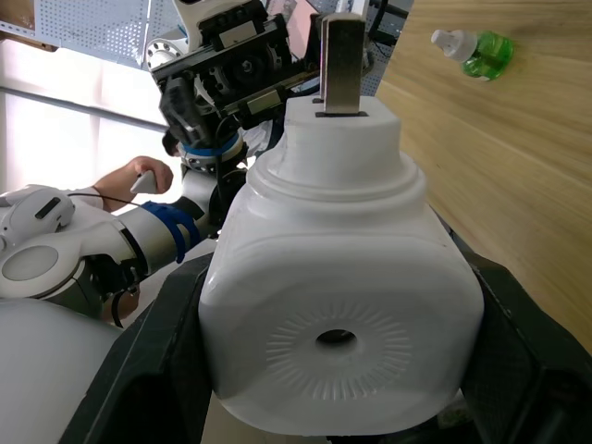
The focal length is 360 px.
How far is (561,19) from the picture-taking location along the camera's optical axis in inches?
12.72

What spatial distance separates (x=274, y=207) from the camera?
0.069 m

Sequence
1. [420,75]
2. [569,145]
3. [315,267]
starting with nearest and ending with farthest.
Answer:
[315,267] < [569,145] < [420,75]

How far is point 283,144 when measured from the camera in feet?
0.241

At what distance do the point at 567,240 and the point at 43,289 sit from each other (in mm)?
403

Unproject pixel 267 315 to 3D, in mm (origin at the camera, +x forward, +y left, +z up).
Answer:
(68, 5, -18)

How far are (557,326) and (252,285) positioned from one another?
2.06 inches

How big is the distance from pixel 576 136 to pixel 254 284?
1.097 feet

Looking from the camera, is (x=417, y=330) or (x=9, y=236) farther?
(x=9, y=236)

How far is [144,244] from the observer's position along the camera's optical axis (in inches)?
12.50

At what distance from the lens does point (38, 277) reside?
27.2 cm

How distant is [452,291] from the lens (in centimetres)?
6.6

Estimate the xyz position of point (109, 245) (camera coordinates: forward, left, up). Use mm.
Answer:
(303, 157, -22)

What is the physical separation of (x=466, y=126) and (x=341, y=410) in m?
0.400

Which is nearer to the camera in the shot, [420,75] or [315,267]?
[315,267]

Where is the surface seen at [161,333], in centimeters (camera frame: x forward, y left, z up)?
(6.2, 2.3, -2.0)

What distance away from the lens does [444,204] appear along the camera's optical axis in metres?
0.414

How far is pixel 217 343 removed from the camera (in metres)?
0.070

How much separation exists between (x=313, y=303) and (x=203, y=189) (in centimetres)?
30.2

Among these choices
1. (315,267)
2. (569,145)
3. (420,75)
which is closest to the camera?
(315,267)

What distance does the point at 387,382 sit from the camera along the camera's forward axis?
0.259 feet

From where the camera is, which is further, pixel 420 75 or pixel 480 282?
pixel 420 75
